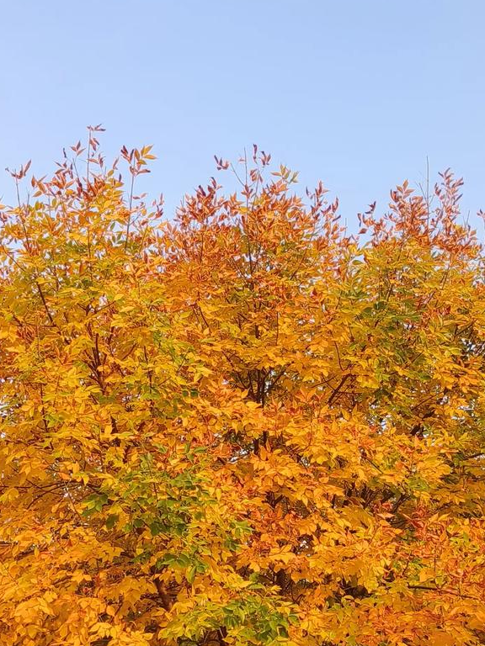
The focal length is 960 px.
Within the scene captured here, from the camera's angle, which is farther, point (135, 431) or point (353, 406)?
point (353, 406)

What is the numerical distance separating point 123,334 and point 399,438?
317 centimetres

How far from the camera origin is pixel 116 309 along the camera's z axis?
34.6 feet

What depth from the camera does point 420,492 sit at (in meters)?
9.87

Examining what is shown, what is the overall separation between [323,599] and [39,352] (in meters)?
3.97

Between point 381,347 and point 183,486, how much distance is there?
3.64 meters

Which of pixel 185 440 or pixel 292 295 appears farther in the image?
pixel 292 295

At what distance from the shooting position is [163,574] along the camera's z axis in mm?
9308

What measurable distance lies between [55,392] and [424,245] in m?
5.61

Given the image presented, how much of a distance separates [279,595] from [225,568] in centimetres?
149

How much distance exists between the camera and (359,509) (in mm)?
10041

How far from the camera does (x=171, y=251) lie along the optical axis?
1292cm

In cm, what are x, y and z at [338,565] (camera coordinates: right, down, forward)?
(94, 239, 925)

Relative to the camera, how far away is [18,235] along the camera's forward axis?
449 inches

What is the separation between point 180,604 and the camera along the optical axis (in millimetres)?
8447

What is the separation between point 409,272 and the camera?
12.0m

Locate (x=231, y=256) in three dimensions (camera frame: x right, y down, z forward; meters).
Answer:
(-0.14, -0.82, 12.37)

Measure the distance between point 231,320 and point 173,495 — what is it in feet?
11.5

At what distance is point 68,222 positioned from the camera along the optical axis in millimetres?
11293

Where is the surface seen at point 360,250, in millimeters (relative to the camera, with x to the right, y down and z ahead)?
(1489, -891, 12315)
